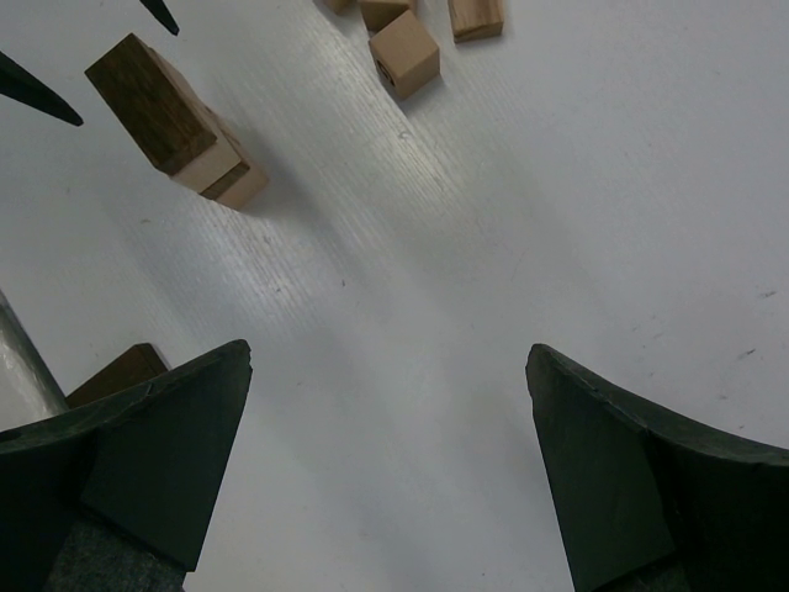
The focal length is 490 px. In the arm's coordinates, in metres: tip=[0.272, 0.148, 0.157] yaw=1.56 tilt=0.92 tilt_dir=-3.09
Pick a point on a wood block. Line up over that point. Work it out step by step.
Wood block: pixel (403, 49)
Spot straight below the gripper: (418, 332)
Error right in the image ~ -0.006 m
Error up in the image ~ 0.160 m
Image right, in the arm's axes = (cos(yaw), sin(yaw)) = (cos(1.56), sin(1.56)) = (0.011, 1.000)
Image up, in the arm's axes = (-sin(yaw), cos(yaw)) = (-1.000, 0.011)
Move = error right * image right + error up * image up = -0.006 * (0.011, 1.000) + 0.160 * (-1.000, 0.011) = (-0.160, -0.004) m
Goal = tip + move = (0.272, 0.148) + (-0.160, -0.004) = (0.112, 0.144) m
Length of the move = sqrt((-0.160)**2 + (-0.004)**2) = 0.160 m
Lined up to begin with (within 0.02 m)? 0.160 >= 0.02, so no
